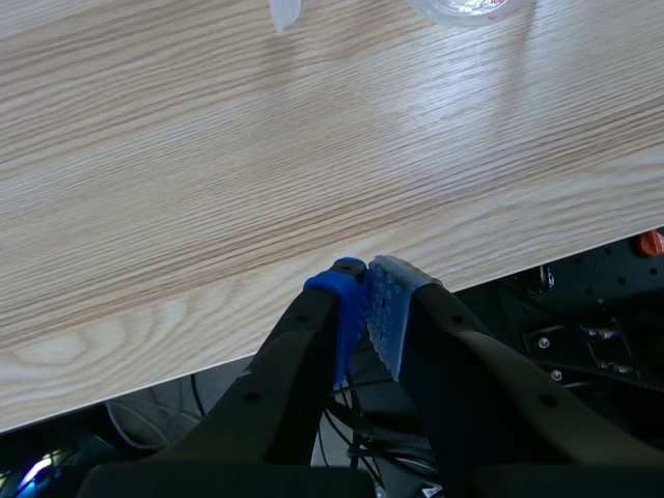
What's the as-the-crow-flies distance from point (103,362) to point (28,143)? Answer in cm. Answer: Estimated: 12.0 centimeters.
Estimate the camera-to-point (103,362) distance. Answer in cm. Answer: The depth is 18.6 centimeters.
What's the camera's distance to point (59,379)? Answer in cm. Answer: Maybe 18.6 centimeters.
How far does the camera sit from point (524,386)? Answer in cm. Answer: 6.4 centimeters, roughly.
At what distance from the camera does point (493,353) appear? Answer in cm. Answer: The depth is 7.1 centimeters.
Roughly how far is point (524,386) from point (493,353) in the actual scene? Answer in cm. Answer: ~0.8 centimeters
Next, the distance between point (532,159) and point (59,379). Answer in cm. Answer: Close to 23.8 centimeters.
